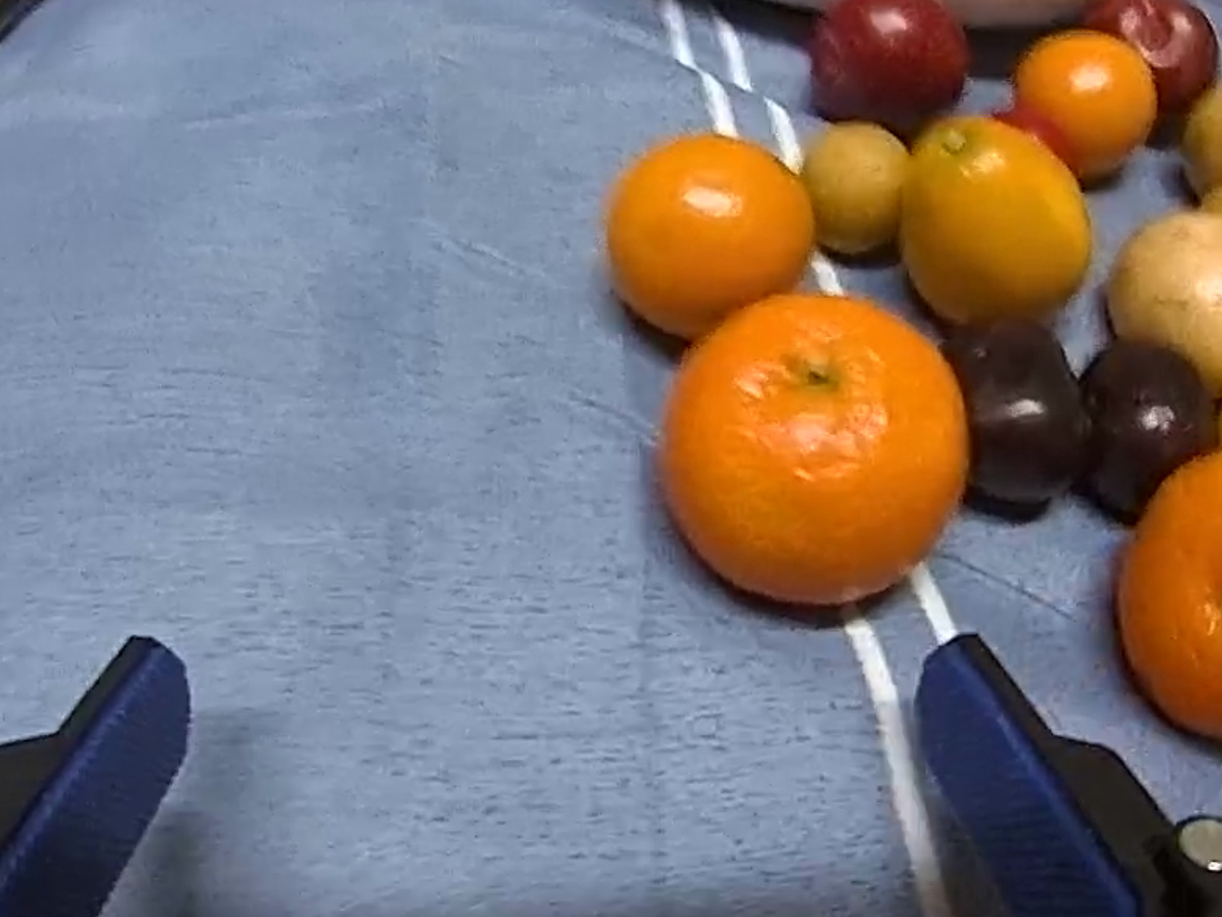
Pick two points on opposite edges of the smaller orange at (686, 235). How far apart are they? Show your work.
Physical size ≈ 3.6 cm
Edges: (611, 275), (797, 177)
Apparent size = √((797 - 611)² + (275 - 177)²) = 210 px
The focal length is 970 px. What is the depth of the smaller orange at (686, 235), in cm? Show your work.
Distance from the camera = focal length · physical size / apparent size = 970 · 3.6 / 210 = 16.6 cm
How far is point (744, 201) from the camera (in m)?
0.154
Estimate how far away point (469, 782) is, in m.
0.120
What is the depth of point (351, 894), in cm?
10.8
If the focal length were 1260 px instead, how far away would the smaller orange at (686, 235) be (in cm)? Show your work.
Distance from the camera = focal length · physical size / apparent size = 1260 · 3.6 / 210 = 21.6 cm
